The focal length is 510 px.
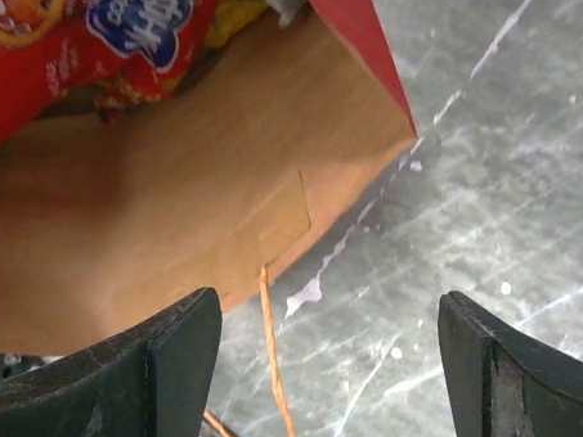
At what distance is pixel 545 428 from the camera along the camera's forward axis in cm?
6.5

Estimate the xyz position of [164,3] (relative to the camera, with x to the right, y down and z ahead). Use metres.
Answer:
(-0.075, -0.128, 0.315)

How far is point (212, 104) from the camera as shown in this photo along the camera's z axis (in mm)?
379

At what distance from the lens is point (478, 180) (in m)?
0.36

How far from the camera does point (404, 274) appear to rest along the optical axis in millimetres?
374

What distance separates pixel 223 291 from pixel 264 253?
36mm

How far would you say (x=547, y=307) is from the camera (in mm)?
348

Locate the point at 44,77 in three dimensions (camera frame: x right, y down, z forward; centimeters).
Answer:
(-14.2, -8.1, 31.1)

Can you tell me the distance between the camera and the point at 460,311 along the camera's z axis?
116 millimetres

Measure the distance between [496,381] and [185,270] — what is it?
25.0cm

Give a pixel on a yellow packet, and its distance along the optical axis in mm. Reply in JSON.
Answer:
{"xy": [240, 0], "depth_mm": 377}

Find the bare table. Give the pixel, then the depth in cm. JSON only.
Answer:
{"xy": [327, 309], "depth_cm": 38.8}

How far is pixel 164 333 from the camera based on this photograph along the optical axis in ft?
0.36

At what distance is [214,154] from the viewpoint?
0.35 metres

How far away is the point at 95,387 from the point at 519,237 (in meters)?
0.34

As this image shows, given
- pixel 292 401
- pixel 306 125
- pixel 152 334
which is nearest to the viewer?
pixel 152 334

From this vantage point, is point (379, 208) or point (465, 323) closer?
point (465, 323)

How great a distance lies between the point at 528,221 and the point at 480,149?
6.3cm

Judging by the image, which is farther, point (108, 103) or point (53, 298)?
point (108, 103)
